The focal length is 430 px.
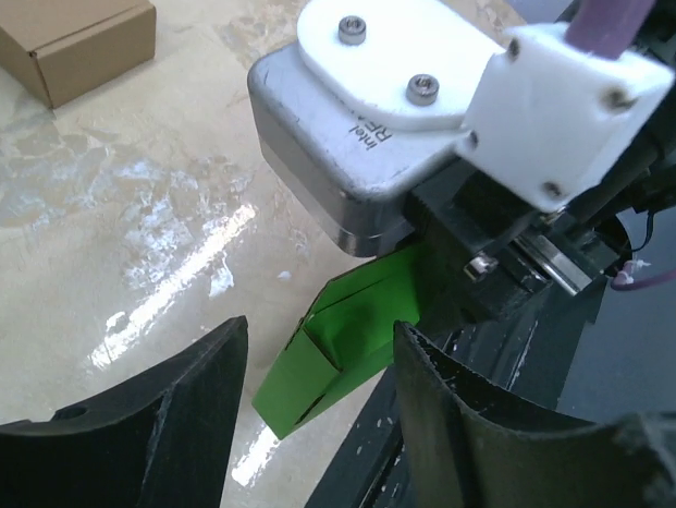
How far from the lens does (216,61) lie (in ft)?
1.201

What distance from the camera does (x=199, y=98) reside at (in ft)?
1.143

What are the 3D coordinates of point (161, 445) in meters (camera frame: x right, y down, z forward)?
(-0.032, 0.034, 0.075)

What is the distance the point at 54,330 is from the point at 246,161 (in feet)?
0.589

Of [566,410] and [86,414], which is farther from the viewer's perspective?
[566,410]

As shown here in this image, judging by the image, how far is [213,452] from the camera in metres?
0.107

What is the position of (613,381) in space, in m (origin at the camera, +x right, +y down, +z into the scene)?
(0.271, 0.125, 0.409)

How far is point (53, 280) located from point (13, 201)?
59 millimetres

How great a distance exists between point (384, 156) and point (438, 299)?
112mm

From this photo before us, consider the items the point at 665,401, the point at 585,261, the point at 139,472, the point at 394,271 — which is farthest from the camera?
the point at 665,401

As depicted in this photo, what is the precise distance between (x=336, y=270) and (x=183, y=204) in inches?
5.03

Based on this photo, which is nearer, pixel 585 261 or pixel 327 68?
pixel 327 68

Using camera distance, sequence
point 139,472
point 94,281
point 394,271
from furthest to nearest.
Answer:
1. point 94,281
2. point 394,271
3. point 139,472

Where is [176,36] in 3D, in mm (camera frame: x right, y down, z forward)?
(-137, -184, 359)

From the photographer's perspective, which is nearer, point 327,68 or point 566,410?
point 327,68

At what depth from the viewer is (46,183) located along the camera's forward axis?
28.3cm

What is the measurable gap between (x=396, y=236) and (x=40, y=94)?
12.32 inches

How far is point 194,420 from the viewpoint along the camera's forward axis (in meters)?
0.092

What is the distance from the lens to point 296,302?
0.323 metres

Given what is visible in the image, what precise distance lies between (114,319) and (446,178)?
0.263m

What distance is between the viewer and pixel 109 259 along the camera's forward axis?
0.283 m

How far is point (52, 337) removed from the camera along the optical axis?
0.256 m

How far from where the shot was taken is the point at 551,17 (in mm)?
594
